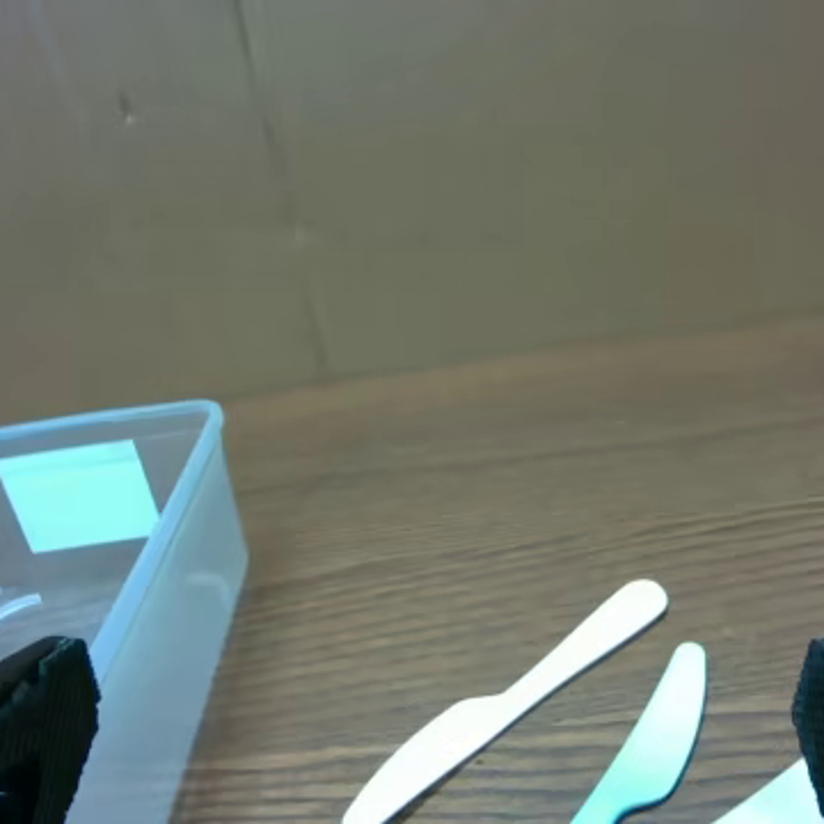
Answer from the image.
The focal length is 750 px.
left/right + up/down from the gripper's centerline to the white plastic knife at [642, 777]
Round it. 0.08 m right, 0.17 m down.
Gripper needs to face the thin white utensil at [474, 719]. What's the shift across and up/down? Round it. 0.02 m right, 0.17 m down.
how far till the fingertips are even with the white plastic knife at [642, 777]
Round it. 0.12 m.
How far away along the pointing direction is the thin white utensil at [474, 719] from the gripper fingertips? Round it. 0.15 m.
